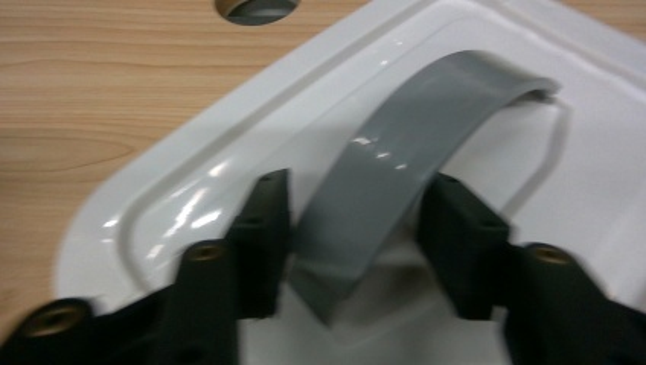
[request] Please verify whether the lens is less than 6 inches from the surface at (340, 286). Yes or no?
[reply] yes
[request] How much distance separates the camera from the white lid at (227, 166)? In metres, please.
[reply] 0.132 metres
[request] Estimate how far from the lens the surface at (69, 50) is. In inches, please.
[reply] 6.7 inches
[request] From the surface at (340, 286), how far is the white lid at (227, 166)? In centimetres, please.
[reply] 6.9 centimetres
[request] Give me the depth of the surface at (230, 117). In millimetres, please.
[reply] 135 millimetres
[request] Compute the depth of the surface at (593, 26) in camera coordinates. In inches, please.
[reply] 6.5 inches
